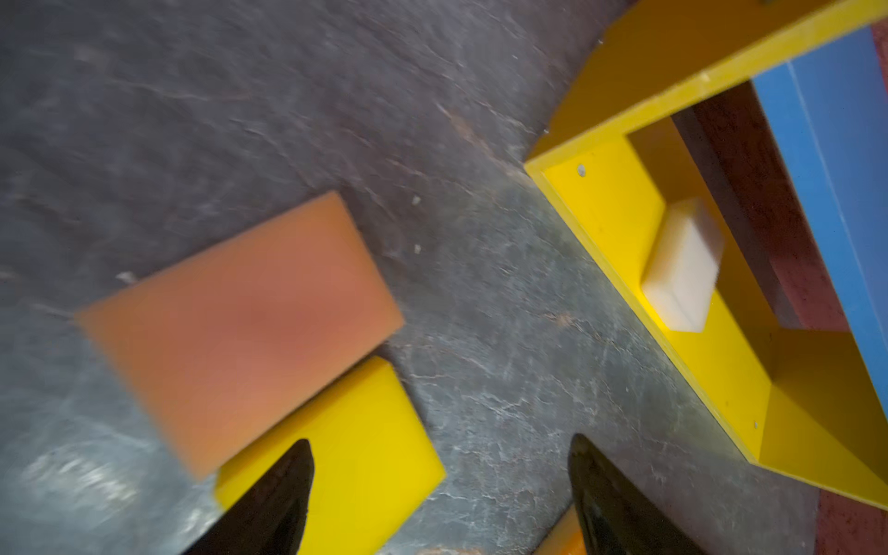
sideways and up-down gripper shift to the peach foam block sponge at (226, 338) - left: 84 mm, up: 11 mm
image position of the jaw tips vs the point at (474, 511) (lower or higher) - higher
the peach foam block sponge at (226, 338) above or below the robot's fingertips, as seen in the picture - above
